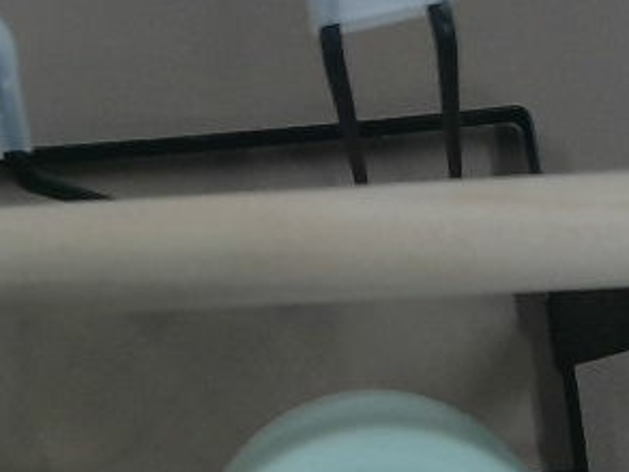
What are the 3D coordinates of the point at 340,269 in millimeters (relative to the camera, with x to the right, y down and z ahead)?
(3, 4, 117)

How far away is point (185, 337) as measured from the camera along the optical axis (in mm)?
295

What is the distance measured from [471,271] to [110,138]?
0.697 ft

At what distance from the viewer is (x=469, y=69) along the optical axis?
305 mm

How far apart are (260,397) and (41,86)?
0.12 meters

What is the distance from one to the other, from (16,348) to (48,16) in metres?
0.11

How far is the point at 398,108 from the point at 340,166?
0.083 ft

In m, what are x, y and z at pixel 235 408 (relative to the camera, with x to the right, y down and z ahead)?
(-0.023, 0.050, 0.290)

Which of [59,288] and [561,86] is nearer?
[59,288]

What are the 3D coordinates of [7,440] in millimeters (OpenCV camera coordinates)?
(-90, 60, 293)

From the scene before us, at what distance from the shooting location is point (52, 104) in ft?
1.03

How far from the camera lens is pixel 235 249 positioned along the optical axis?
0.384 feet

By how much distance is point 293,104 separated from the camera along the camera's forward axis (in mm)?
307

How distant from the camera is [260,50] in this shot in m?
0.31

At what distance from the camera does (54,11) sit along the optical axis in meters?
0.32

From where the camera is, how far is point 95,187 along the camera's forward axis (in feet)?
1.01

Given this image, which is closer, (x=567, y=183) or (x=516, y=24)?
(x=567, y=183)

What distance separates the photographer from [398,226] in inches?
4.58

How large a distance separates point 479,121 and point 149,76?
0.339 ft

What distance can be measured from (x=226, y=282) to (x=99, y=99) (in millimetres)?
208

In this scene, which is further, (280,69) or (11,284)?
(280,69)
